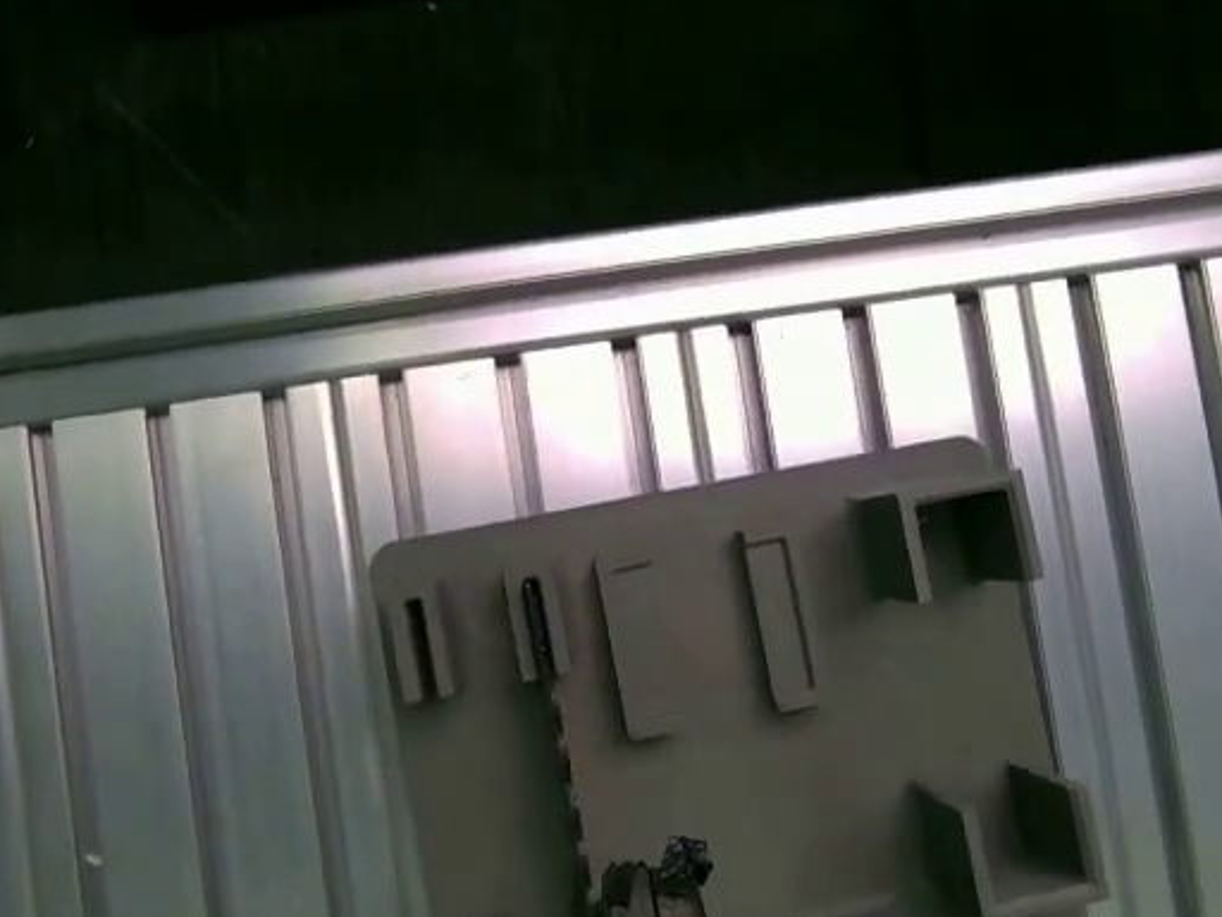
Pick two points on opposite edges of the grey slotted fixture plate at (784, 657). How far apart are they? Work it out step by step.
Actual size: about 20.5 cm
Opposite edges: (423, 845), (1043, 730)
Apparent size = sqrt((1043 - 423)^2 + (845 - 730)^2) = 631 px
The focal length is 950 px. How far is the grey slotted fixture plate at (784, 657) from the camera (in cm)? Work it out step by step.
Distance from the camera = focal length * actual size / apparent size = 950 * 20.5 / 631 = 30.9 cm
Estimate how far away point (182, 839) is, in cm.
30.5
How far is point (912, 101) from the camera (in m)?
1.174
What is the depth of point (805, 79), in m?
1.172
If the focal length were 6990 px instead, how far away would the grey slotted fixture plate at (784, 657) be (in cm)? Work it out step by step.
Distance from the camera = focal length * actual size / apparent size = 6990 * 20.5 / 631 = 227.1 cm
